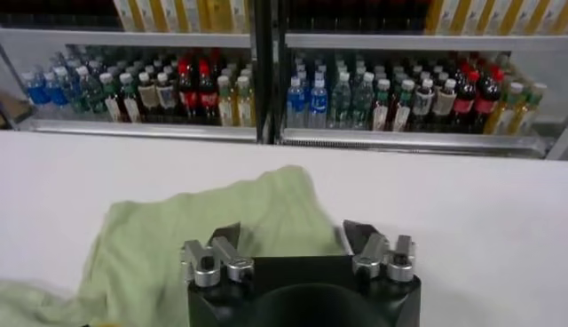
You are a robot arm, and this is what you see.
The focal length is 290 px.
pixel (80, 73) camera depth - 1.041 meters
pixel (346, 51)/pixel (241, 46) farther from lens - Pixel (346, 51)
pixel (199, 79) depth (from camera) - 1.057 meters
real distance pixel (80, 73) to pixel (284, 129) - 0.761 meters
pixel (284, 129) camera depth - 1.058 meters
